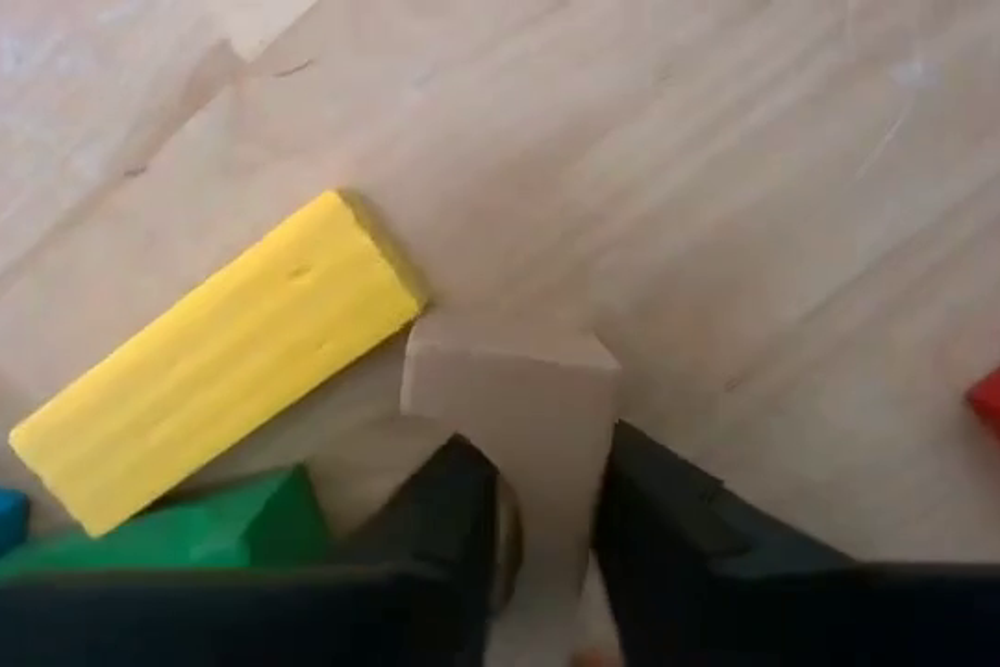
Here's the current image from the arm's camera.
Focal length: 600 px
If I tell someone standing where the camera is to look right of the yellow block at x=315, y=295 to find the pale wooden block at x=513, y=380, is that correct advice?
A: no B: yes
B

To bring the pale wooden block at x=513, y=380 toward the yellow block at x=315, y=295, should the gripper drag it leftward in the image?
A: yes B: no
A

